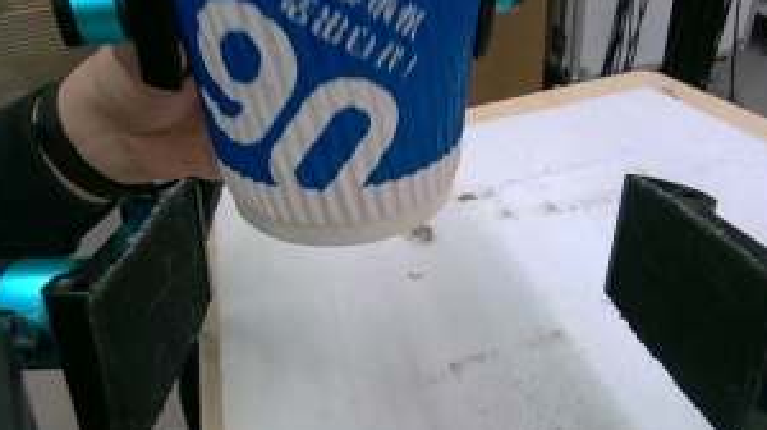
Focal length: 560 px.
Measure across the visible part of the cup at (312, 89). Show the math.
Real size ≈ 5.4 cm
Edges: (200, 89), (466, 89)
Size in pixels = 466 − 200 = 266 px
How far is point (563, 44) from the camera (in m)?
2.078
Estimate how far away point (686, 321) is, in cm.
8.7
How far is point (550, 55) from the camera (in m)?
2.133
